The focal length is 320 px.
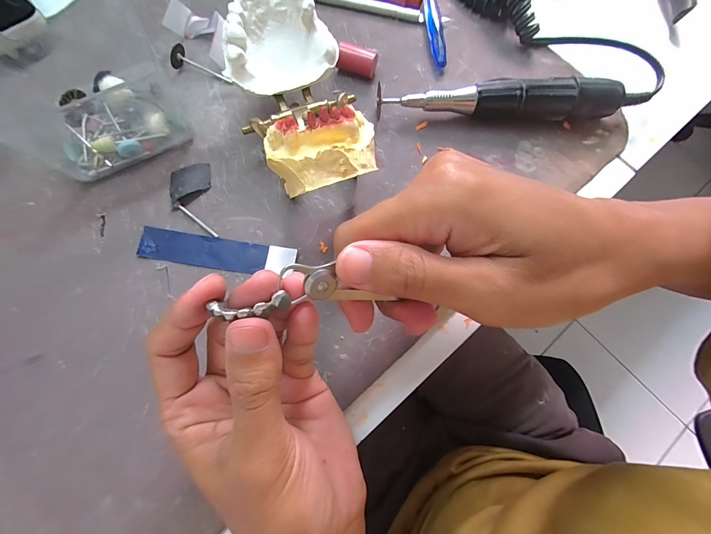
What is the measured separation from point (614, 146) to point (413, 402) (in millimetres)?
350

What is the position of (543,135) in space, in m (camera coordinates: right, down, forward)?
(0.143, -0.100, 0.245)

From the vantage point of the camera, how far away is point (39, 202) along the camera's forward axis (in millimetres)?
221

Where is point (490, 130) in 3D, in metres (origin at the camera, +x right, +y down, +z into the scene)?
(0.101, -0.102, 0.241)

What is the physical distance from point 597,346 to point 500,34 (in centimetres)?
102.0

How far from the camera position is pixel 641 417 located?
0.93 m

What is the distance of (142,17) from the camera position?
267mm

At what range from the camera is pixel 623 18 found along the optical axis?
0.31 metres

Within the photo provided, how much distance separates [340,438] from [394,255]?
106 mm

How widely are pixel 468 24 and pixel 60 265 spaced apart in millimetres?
358

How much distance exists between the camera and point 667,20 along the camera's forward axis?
0.28 metres

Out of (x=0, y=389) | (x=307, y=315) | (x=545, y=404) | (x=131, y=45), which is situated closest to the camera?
(x=307, y=315)

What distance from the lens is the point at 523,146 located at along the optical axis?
242mm

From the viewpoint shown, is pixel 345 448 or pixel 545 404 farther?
pixel 545 404

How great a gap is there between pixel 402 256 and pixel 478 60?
237 mm

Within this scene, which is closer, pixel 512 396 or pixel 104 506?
pixel 104 506

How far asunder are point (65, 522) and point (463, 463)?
0.35 meters

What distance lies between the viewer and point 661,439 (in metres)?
0.90

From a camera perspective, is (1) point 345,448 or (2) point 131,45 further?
(2) point 131,45

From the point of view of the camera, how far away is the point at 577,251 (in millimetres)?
113

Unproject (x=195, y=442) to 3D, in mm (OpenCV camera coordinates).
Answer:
(-69, 76, 139)

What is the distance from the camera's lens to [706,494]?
20.2cm

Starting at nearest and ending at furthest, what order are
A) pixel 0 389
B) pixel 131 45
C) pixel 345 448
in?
pixel 345 448
pixel 0 389
pixel 131 45
